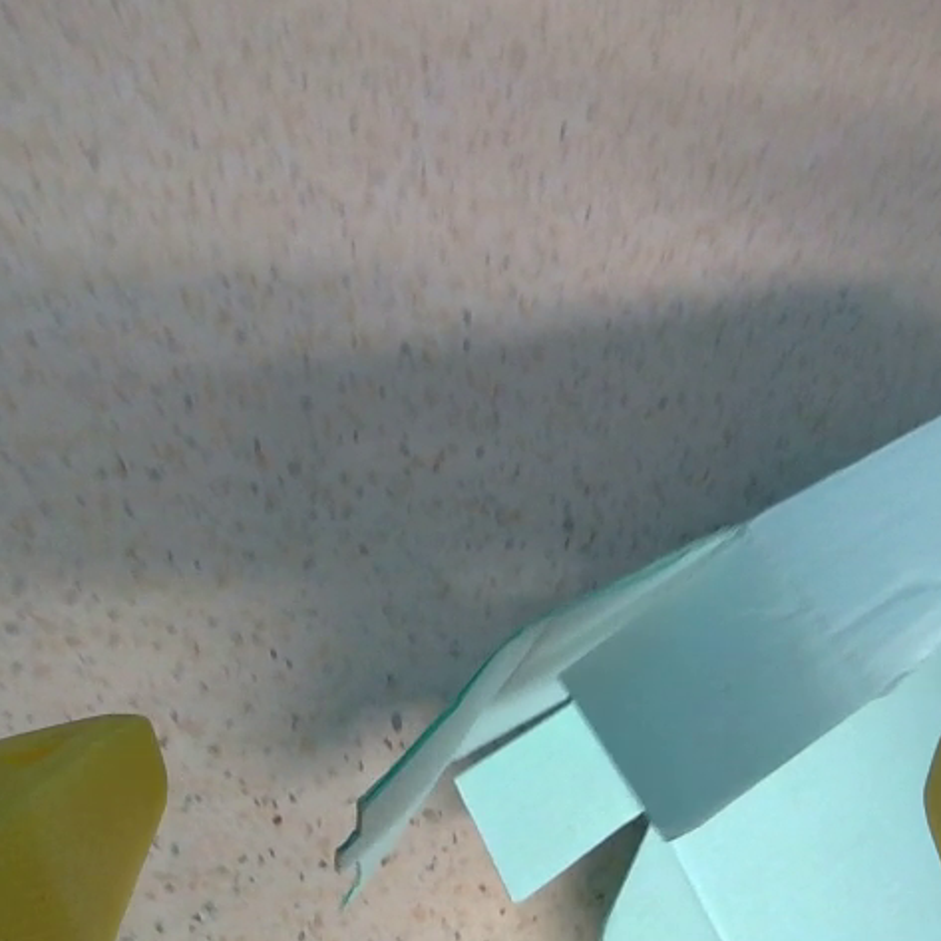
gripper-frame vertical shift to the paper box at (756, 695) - 3 cm down
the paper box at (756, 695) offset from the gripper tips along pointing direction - 4 cm
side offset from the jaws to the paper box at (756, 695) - 4 cm to the right
